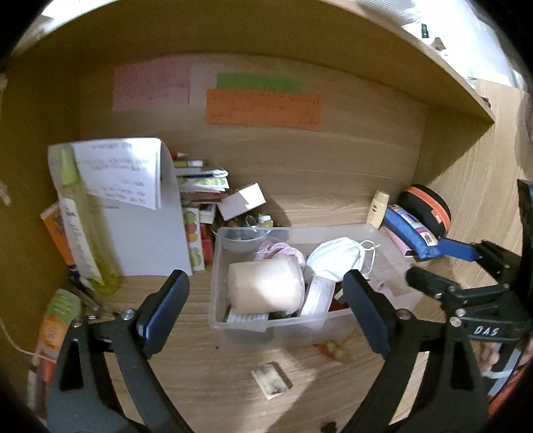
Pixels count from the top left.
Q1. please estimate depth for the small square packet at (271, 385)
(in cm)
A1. It's roughly 15.1 cm from the lens.

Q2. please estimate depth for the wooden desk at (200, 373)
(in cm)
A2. It's roughly 16.1 cm from the lens.

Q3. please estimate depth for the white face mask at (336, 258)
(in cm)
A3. It's roughly 24.2 cm from the lens.

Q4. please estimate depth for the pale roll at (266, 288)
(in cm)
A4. It's roughly 17.9 cm from the lens.

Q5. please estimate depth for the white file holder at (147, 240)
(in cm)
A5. It's roughly 24.8 cm from the lens.

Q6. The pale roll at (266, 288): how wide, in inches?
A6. My estimate is 2.9 in.

